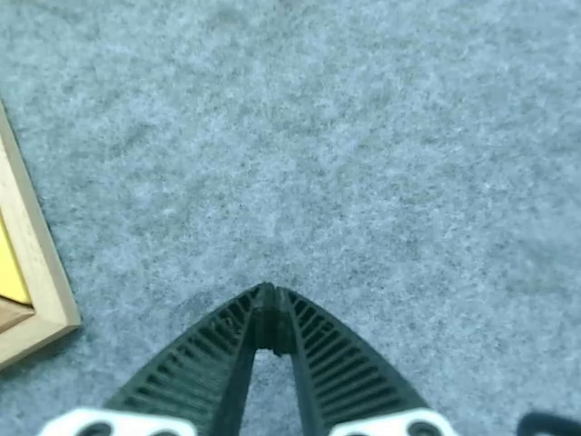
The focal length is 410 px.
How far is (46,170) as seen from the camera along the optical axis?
16.1 cm

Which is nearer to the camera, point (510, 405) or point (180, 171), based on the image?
point (510, 405)

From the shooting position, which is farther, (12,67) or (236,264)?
(12,67)

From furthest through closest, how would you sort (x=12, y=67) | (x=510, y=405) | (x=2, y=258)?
(x=12, y=67)
(x=2, y=258)
(x=510, y=405)

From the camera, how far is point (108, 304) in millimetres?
147

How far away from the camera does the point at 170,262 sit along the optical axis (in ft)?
0.483

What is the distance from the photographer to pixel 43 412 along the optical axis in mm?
142

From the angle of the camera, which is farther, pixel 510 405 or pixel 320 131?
pixel 320 131

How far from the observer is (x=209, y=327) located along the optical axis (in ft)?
0.338

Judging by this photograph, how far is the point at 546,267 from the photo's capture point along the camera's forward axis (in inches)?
5.20

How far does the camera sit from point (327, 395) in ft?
0.281

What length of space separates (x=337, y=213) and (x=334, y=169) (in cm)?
1.6

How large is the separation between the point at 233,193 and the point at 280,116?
34 mm

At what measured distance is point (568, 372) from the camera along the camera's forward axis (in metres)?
0.125

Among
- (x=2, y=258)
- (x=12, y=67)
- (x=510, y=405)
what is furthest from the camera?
(x=12, y=67)

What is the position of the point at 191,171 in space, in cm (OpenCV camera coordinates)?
(-4.1, -1.8, 15.3)

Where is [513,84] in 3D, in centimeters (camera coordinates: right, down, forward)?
(7.5, -4.7, 14.4)

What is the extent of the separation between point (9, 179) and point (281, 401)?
126mm

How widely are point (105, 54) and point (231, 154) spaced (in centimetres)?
7.1

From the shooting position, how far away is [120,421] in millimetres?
74

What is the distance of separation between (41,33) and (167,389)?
0.167 metres

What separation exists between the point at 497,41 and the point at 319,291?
110 mm

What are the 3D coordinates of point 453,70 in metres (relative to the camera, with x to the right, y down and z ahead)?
(0.055, -0.053, 0.148)
